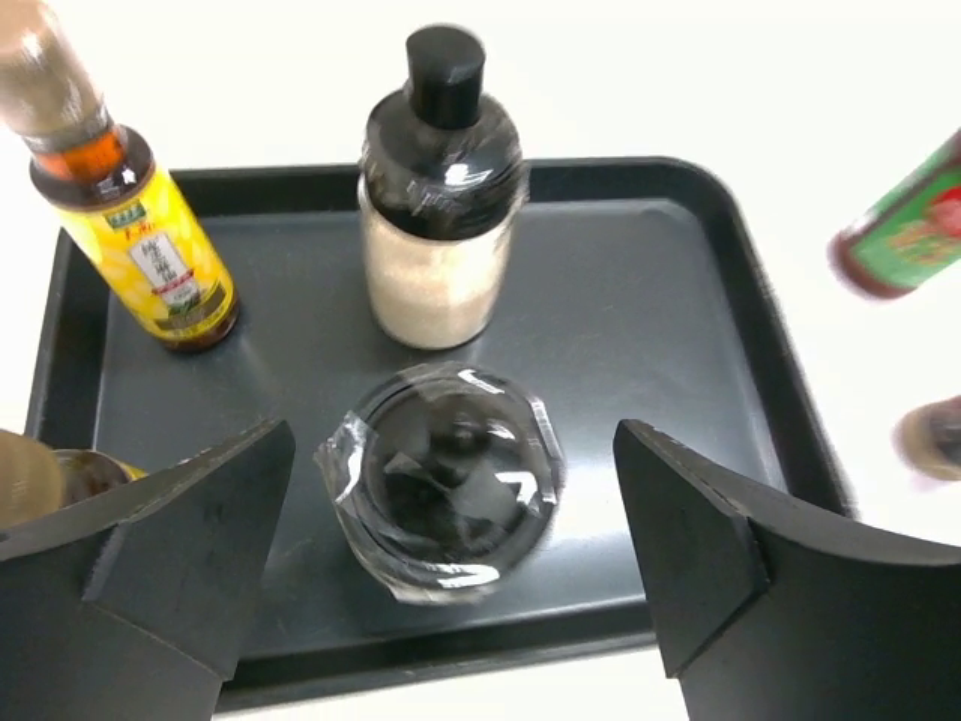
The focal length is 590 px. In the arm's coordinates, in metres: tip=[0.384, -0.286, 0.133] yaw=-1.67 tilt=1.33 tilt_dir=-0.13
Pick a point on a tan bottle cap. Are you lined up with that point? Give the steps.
Tan bottle cap: pixel (32, 476)
Where the gripper would land, going straight down: (448, 442)
Offset right in the picture ~ -0.086 m
Offset up in the picture ~ -0.019 m
Picture right, in the arm's axes = (cos(yaw), sin(yaw)) = (cos(-1.67), sin(-1.67)) = (-0.099, -0.995)
Picture up, in the arm's axes = (-sin(yaw), cos(yaw)) = (0.995, -0.099)
Move = offset right * picture right + offset up * picture up = -0.086 * (-0.099, -0.995) + (-0.019) * (0.995, -0.099) = (-0.010, 0.087) m
New position = tip + move = (0.384, -0.286) + (-0.010, 0.087) = (0.374, -0.199) m
Length of the move = sqrt((-0.010)**2 + 0.087**2) = 0.088 m
Lined up (within 0.02 m)? 0.088 >= 0.02, so no
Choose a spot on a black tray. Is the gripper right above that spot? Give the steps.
Black tray: pixel (635, 308)
Where the gripper would land, going straight down: (448, 442)
Offset right in the picture ~ 0.109 m
Offset up in the picture ~ 0.112 m
Picture right, in the arm's axes = (cos(yaw), sin(yaw)) = (cos(-1.67), sin(-1.67)) = (-0.099, -0.995)
Picture up, in the arm's axes = (-sin(yaw), cos(yaw)) = (0.995, -0.099)
Move = offset right * picture right + offset up * picture up = 0.109 * (-0.099, -0.995) + 0.112 * (0.995, -0.099) = (0.101, -0.120) m
New position = tip + move = (0.384, -0.286) + (0.101, -0.120) = (0.485, -0.406) m
Length of the move = sqrt(0.101**2 + (-0.120)**2) = 0.157 m
Lined up (within 0.02 m)? 0.157 >= 0.02, so no
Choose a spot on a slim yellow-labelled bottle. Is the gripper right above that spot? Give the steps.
Slim yellow-labelled bottle: pixel (122, 209)
Where the gripper would land, going straight down: (448, 442)
Offset right in the picture ~ -0.106 m
Offset up in the picture ~ 0.080 m
Picture right, in the arm's axes = (cos(yaw), sin(yaw)) = (cos(-1.67), sin(-1.67)) = (-0.099, -0.995)
Picture up, in the arm's axes = (-sin(yaw), cos(yaw)) = (0.995, -0.099)
Move = offset right * picture right + offset up * picture up = -0.106 * (-0.099, -0.995) + 0.080 * (0.995, -0.099) = (0.090, 0.098) m
New position = tip + move = (0.384, -0.286) + (0.090, 0.098) = (0.474, -0.188) m
Length of the move = sqrt(0.090**2 + 0.098**2) = 0.133 m
Lined up (within 0.02 m)? 0.133 >= 0.02, so no
